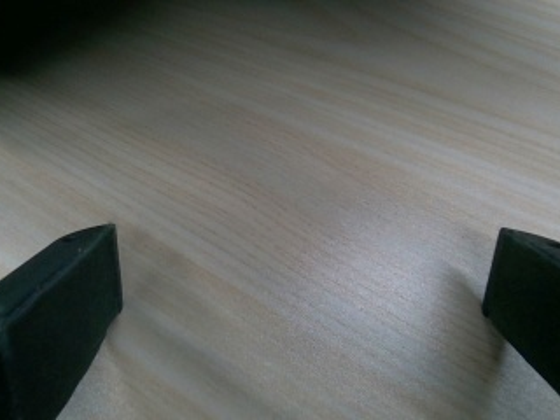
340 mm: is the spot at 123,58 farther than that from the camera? Nope
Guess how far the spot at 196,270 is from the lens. 105 mm
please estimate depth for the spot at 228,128 126 mm
